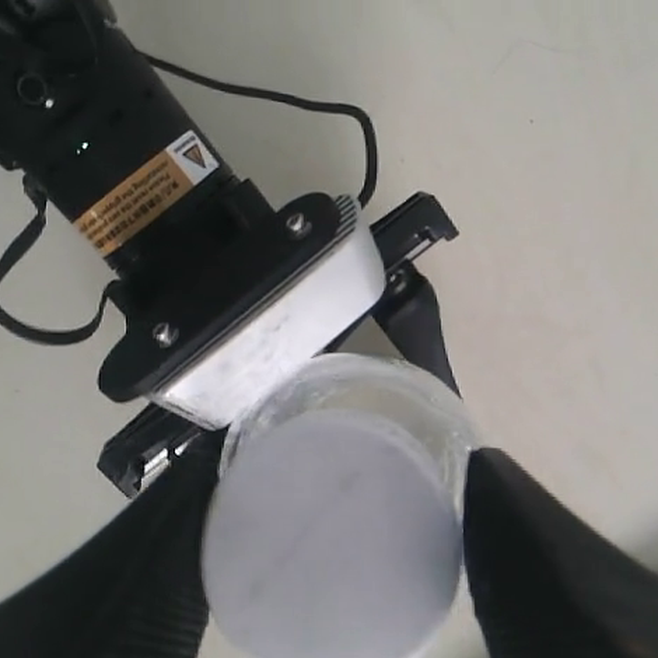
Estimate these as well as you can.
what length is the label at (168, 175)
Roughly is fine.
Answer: Approx. 5 cm.
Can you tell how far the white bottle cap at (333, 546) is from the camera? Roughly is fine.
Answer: Approx. 10 cm.
